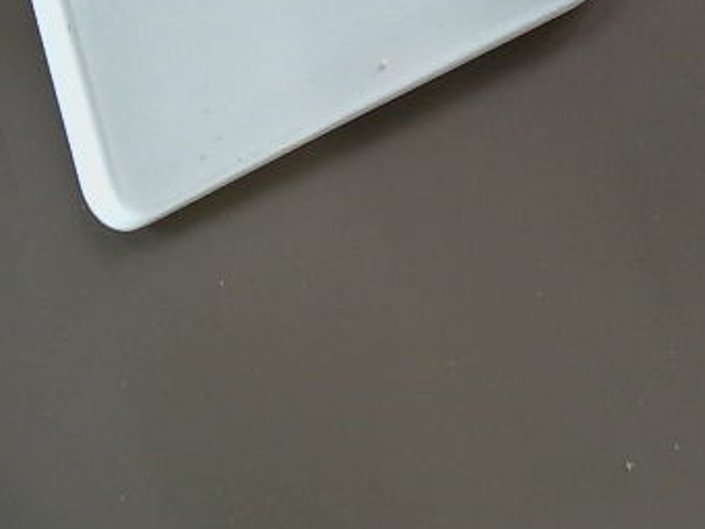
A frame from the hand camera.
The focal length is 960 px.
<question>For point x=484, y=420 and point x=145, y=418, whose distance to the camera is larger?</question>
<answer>Point x=145, y=418 is farther.</answer>
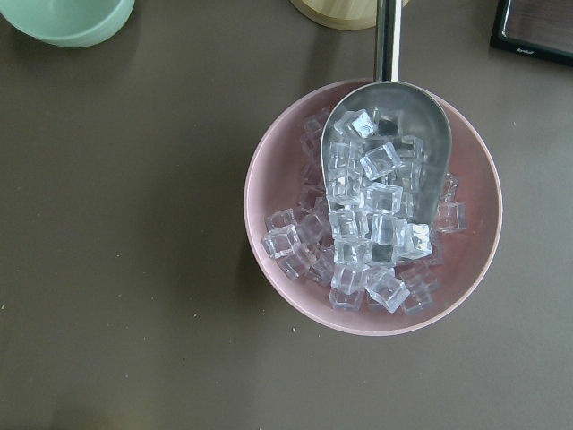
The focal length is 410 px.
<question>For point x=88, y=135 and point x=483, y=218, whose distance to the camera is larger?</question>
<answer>Point x=88, y=135 is farther.</answer>
